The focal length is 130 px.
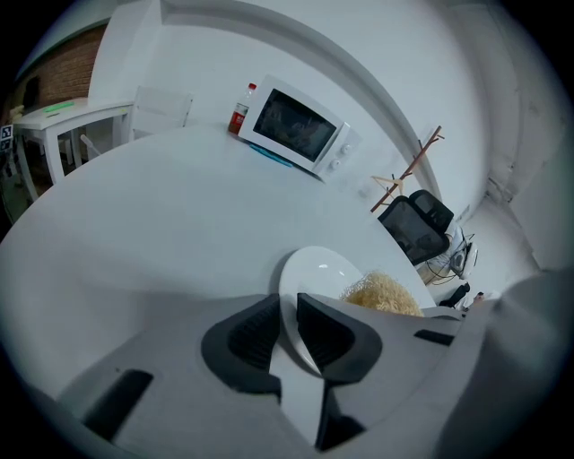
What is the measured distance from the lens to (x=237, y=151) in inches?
12.87

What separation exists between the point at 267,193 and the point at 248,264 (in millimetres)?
152

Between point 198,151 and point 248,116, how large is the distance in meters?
0.263

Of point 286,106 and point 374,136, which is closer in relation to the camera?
point 286,106

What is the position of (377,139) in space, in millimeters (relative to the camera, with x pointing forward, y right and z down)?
(857, 720, -728)

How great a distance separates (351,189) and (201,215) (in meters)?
1.272

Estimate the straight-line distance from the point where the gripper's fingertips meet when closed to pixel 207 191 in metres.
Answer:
0.161

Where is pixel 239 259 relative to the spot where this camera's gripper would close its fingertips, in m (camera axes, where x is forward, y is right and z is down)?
(0.007, -0.052, -0.026)

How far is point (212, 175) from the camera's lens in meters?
0.190

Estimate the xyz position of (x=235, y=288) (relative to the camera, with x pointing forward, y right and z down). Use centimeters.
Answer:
(9.7, -4.1, 4.6)

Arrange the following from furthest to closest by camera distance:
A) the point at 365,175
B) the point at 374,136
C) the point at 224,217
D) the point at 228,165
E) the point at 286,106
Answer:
the point at 365,175
the point at 374,136
the point at 286,106
the point at 228,165
the point at 224,217

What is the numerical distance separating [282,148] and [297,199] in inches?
11.74

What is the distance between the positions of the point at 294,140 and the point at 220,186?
1.289ft

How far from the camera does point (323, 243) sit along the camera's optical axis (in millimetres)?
207

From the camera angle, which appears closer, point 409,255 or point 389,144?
point 409,255

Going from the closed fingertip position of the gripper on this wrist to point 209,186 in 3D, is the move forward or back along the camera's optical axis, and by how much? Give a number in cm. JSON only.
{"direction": "forward", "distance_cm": 5.8}

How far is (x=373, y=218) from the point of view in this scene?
2.085ft

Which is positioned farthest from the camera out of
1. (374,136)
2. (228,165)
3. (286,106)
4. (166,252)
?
(374,136)

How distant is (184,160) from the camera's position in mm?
182

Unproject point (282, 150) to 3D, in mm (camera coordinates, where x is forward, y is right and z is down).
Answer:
(462, -21, -296)

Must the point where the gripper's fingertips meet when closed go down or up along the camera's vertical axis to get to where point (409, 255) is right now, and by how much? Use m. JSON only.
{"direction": "down", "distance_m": 0.117}

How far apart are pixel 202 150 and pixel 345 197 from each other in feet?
1.874

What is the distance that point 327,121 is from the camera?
0.402 metres

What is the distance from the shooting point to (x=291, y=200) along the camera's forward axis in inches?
10.39

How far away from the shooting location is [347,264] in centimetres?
16.1

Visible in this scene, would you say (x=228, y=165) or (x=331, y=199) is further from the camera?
(x=331, y=199)

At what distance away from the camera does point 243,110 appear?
43.1 cm
